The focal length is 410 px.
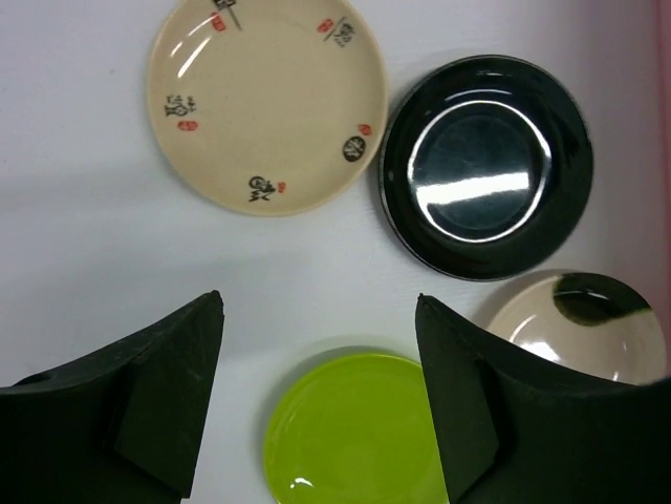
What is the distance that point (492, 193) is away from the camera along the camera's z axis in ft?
0.957

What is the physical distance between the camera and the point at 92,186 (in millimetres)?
273

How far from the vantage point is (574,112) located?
0.912 ft

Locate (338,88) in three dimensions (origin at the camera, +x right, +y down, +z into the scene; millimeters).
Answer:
(-1, -110, 276)

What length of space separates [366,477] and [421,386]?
8.4 centimetres

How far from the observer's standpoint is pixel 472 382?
0.089m

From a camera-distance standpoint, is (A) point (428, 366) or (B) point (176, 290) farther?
(B) point (176, 290)

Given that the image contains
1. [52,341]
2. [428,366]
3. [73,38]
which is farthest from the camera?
[52,341]

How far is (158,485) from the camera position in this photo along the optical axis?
94mm

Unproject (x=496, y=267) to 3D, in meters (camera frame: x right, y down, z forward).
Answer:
(0.111, 0.011, 0.291)

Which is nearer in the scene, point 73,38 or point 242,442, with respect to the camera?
point 73,38

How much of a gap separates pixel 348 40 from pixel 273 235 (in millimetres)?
138

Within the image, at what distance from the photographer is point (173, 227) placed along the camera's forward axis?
280 millimetres

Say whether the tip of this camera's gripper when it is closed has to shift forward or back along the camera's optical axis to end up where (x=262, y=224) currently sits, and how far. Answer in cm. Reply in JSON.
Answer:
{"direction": "forward", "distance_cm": 13.5}

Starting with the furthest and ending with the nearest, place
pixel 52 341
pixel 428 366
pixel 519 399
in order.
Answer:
pixel 52 341 > pixel 428 366 > pixel 519 399

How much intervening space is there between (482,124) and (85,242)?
28.4 centimetres

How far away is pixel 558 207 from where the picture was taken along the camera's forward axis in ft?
0.955

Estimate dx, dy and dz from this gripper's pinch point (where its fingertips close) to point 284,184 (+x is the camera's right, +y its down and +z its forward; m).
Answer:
(-0.031, -0.065, 0.131)

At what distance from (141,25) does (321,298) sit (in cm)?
21.5

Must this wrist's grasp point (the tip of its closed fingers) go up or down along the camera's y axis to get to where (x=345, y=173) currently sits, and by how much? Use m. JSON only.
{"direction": "up", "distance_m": 0.072}

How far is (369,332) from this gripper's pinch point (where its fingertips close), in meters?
0.159

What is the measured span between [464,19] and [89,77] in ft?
0.824

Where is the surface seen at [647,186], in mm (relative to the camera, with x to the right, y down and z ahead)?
(226, -48, 299)

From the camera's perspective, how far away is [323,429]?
0.303m

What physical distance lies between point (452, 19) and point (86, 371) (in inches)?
11.59

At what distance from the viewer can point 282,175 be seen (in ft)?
0.920

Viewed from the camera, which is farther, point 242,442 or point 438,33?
point 242,442
